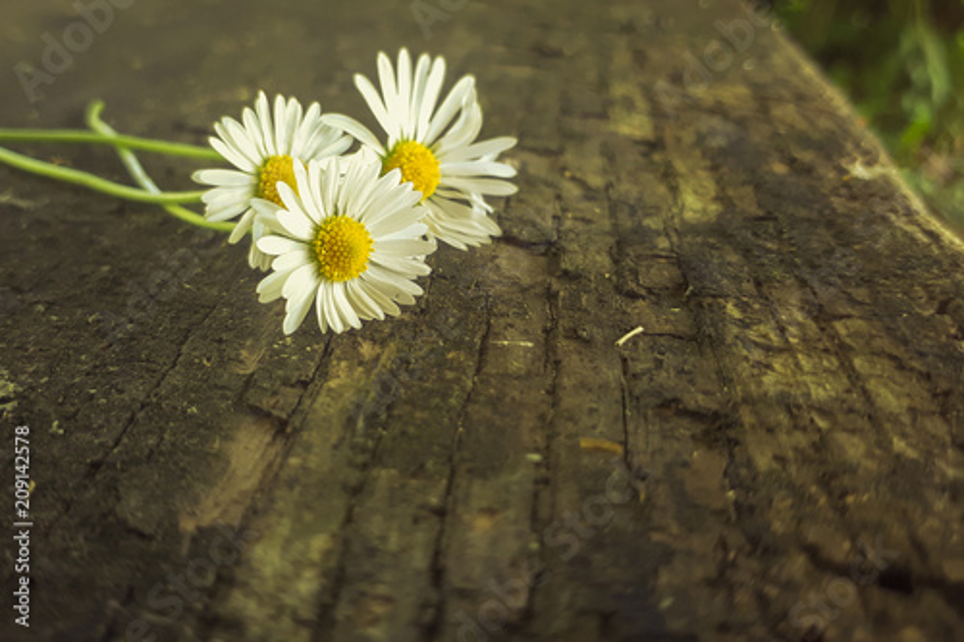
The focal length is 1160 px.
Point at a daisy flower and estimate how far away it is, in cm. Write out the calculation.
Pixel: (434, 145)
Opposite edges: (378, 54), (492, 236)
Apparent size = sqrt((492 - 378)^2 + (236 - 54)^2) = 215 px
Physical size: about 3.1 cm
Distance = focal length * physical size / apparent size = 1160 * 3.1 / 215 = 16.7 cm
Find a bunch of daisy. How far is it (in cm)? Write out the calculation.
Pixel: (357, 195)
Opposite edges: (230, 241), (508, 137)
Apparent size = sqrt((508 - 230)^2 + (241 - 137)^2) = 297 px
Physical size: about 4.0 cm
Distance = focal length * physical size / apparent size = 1160 * 4.0 / 297 = 15.6 cm
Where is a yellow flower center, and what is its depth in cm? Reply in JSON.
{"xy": [342, 247], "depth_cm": 15.1}
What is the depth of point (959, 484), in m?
0.136
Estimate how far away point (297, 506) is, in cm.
13.5
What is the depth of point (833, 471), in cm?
13.7
